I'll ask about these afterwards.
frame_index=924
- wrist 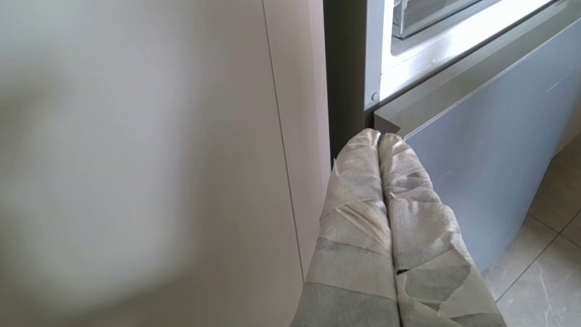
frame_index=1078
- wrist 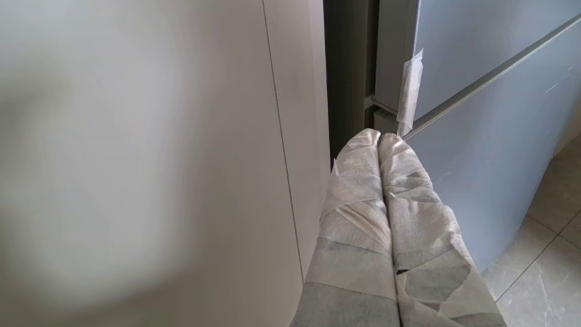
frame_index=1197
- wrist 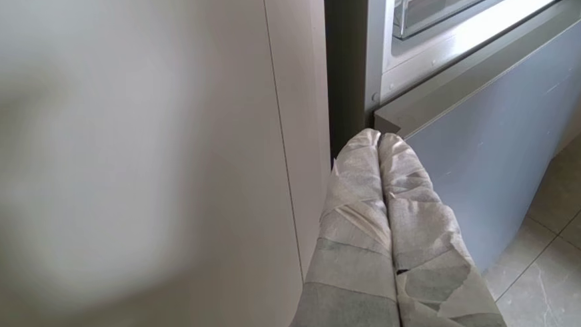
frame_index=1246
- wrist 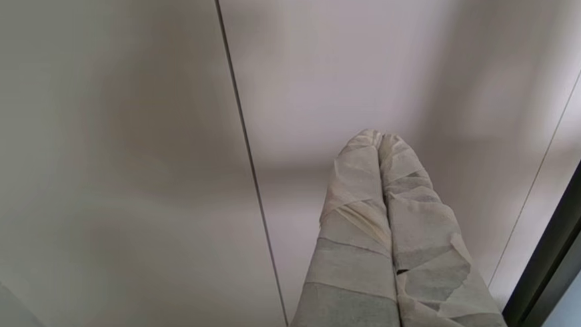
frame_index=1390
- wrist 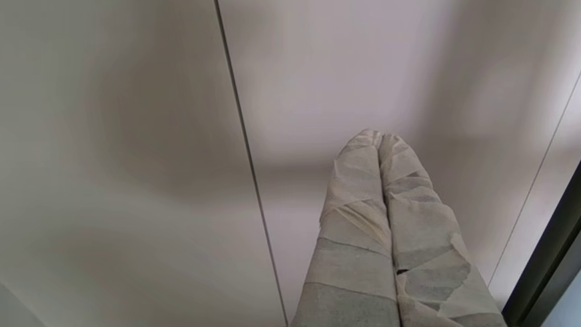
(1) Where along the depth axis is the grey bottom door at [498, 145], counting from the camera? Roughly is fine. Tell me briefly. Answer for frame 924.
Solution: Around 69 cm.
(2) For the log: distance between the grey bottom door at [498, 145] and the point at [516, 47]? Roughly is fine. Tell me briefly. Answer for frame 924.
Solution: roughly 16 cm
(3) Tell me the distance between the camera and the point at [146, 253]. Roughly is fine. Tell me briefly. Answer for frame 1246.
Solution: I'd estimate 78 cm.
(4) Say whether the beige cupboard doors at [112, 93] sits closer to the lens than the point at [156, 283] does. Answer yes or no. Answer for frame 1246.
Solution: Yes
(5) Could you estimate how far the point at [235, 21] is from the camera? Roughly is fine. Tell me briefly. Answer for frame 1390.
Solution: It's 49 cm away.
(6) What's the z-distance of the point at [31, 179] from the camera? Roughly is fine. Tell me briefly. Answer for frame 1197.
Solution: 33 cm from the camera.
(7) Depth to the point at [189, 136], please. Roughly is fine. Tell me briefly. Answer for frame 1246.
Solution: Roughly 61 cm from the viewpoint.
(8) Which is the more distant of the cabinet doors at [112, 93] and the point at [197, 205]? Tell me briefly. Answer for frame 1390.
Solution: Looks like the point at [197, 205].
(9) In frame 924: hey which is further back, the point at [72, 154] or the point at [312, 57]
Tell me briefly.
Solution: The point at [312, 57] is the farther one.
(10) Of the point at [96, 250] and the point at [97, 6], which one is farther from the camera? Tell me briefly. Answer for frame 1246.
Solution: The point at [96, 250] is more distant.
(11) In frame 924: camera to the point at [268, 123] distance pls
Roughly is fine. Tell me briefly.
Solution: 45 cm or so.
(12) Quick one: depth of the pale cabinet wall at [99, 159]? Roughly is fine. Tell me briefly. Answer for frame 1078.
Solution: Estimated at 36 cm.
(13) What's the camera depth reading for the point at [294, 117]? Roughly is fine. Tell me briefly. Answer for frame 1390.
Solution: Looks like 59 cm.
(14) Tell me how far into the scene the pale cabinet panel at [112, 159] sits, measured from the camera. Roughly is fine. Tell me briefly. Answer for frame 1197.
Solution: The depth is 36 cm.
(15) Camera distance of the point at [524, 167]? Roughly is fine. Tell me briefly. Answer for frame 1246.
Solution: 68 cm from the camera.
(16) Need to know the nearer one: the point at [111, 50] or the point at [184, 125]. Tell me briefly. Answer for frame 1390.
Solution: The point at [111, 50] is closer to the camera.
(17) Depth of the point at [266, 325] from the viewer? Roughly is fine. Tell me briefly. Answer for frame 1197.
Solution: I'd estimate 68 cm.
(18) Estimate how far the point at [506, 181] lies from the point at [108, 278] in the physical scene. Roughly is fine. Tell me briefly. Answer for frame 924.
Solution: My estimate is 72 cm.
